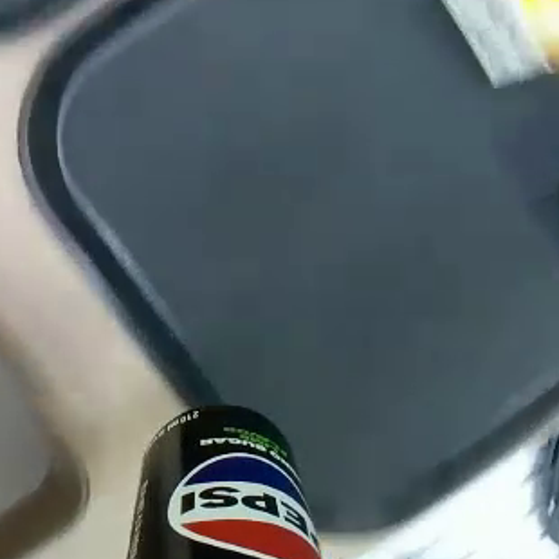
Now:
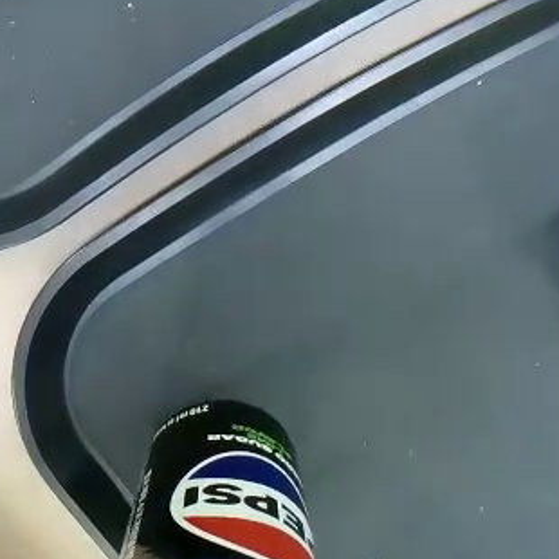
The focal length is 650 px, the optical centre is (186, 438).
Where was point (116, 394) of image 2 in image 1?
[95, 151]
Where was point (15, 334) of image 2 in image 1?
[15, 114]
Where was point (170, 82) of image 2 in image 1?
out of view
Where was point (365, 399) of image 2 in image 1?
[294, 141]
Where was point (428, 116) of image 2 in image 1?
out of view
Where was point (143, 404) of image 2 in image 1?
[117, 157]
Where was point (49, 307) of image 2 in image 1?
[43, 86]
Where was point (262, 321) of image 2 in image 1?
[204, 84]
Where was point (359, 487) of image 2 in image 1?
[303, 222]
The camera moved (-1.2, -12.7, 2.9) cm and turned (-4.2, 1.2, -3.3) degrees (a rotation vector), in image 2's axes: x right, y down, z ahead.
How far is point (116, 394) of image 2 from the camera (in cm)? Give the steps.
In image 1: (95, 151)
Lens distortion: too large to triangulate
Estimated depth ≈ 21.6 cm
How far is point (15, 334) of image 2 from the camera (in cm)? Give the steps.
In image 1: (15, 114)
Lens distortion: too large to triangulate
Estimated depth ≈ 21.0 cm
